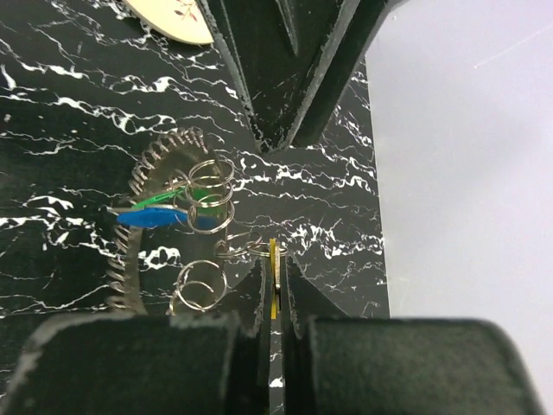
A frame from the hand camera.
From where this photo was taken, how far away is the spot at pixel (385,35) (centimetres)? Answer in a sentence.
The camera is 81 cm from the spot at pixel (385,35).
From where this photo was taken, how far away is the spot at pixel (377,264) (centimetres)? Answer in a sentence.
The camera is 73 cm from the spot at pixel (377,264).
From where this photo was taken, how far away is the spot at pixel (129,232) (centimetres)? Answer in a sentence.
The camera is 37 cm from the spot at pixel (129,232).
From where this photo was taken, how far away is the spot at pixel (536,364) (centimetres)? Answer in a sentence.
The camera is 55 cm from the spot at pixel (536,364).
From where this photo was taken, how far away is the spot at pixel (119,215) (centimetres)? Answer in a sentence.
The camera is 36 cm from the spot at pixel (119,215).
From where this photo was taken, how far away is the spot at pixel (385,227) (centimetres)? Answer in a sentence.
The camera is 77 cm from the spot at pixel (385,227).
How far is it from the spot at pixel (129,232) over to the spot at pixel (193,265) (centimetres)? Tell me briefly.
About 9 cm.
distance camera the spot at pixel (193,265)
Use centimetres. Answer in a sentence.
I'd estimate 42 cm.
